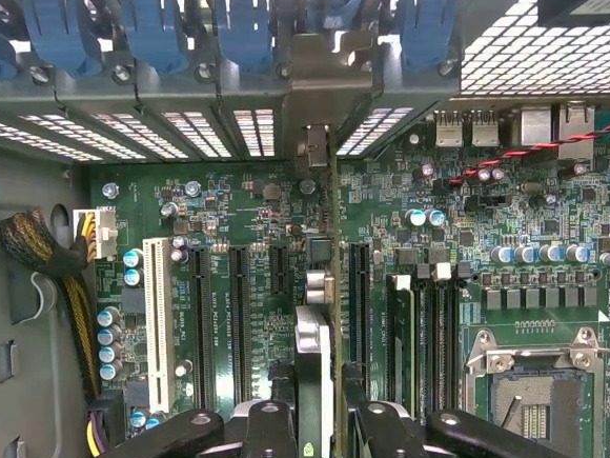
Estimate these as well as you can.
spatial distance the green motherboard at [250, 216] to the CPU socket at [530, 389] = 175 mm
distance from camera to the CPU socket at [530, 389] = 221 mm
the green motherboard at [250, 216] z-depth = 213 mm
